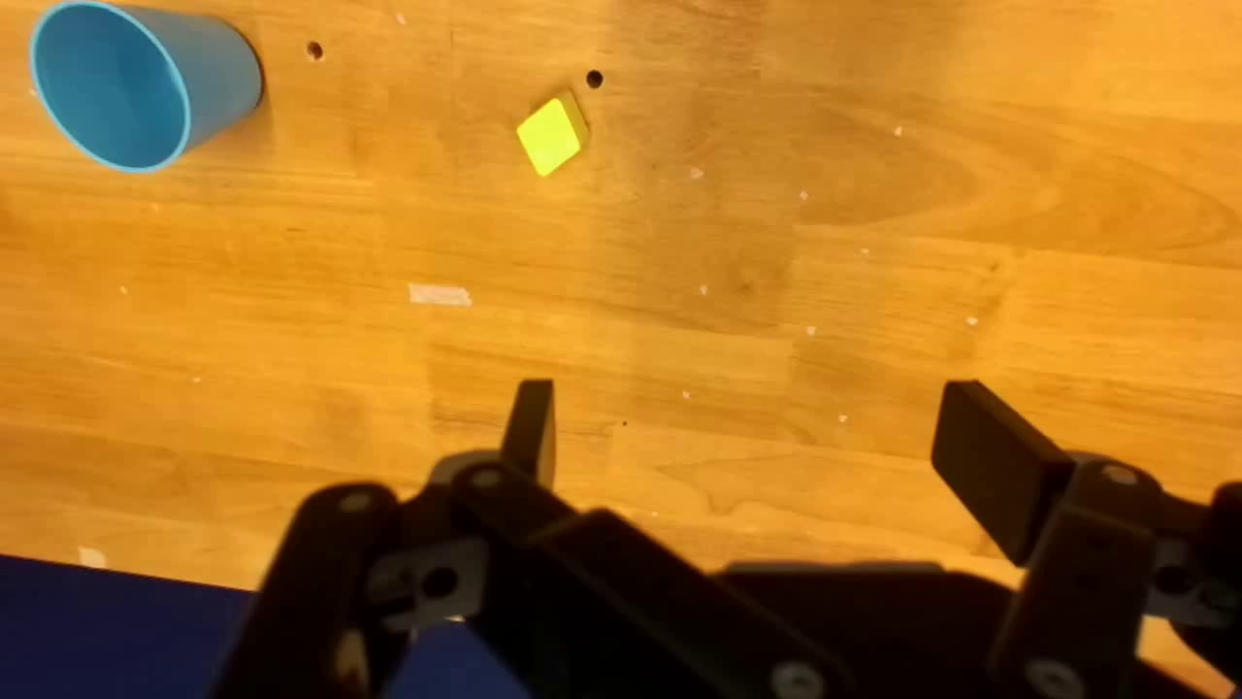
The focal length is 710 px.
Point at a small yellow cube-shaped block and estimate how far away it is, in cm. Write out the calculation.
Position in the image: (554, 132)
Opposite edges: (527, 153), (581, 113)
Apparent size = sqrt((581 - 527)^2 + (153 - 113)^2) = 67 px
Physical size: about 3.5 cm
Depth = focal length * physical size / apparent size = 710 * 3.5 / 67 = 37.1 cm
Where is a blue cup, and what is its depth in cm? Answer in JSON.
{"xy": [148, 81], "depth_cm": 38.4}
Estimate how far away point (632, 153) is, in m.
0.405
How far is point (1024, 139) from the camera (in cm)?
37.6
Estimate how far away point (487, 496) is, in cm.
10.9
